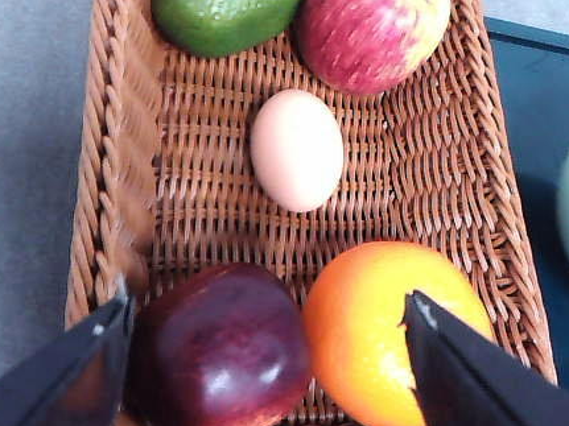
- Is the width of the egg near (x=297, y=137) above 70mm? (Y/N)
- N.
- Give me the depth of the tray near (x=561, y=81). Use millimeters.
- 418mm.
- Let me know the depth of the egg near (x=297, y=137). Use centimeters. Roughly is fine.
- 27cm.
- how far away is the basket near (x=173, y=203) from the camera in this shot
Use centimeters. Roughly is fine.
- 28cm.
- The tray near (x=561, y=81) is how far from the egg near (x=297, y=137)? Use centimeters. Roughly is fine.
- 24cm.
